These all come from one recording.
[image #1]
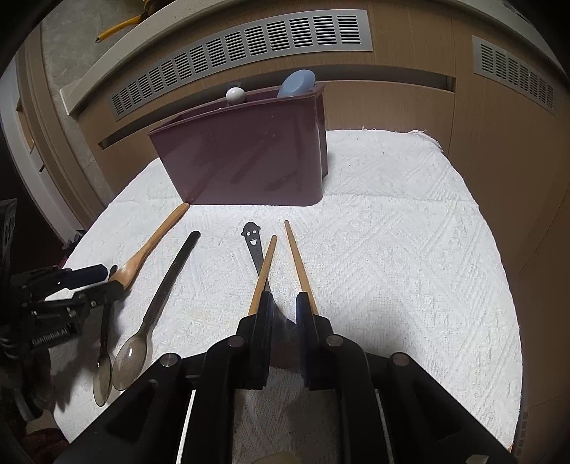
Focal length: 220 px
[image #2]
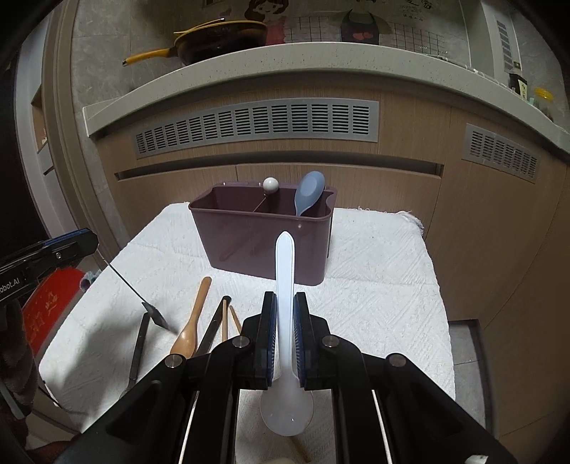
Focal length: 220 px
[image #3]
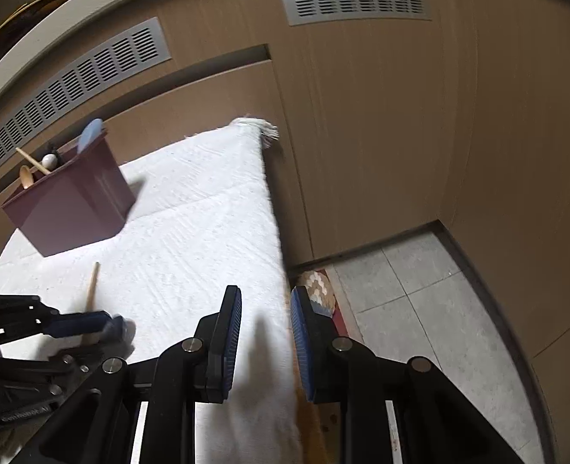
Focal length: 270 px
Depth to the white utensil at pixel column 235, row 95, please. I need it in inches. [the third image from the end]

7.4 in, roughly.

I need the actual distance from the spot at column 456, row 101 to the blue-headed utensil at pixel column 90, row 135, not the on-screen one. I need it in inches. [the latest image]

Close to 27.1 in.

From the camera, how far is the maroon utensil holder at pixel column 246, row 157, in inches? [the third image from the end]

Roughly 7.3 in from the viewpoint.

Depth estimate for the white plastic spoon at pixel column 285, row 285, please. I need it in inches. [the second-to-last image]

4.9 in, roughly.

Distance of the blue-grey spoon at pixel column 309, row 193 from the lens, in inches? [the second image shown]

10.9 in from the camera.

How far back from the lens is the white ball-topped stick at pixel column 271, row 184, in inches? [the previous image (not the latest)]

The camera is 11.2 in from the white ball-topped stick at pixel column 271, row 184.

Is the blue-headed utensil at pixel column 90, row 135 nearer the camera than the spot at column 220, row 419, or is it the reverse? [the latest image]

The closer one is the spot at column 220, row 419.

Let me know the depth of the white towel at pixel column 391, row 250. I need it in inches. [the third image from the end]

Estimated at 6.2 in.

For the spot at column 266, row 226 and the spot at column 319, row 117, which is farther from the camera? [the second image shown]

The spot at column 319, row 117 sits farther back.

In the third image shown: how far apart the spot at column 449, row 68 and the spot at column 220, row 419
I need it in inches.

26.0 in

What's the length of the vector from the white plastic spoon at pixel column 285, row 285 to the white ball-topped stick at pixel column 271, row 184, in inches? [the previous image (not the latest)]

Straight line: 7.5 in.

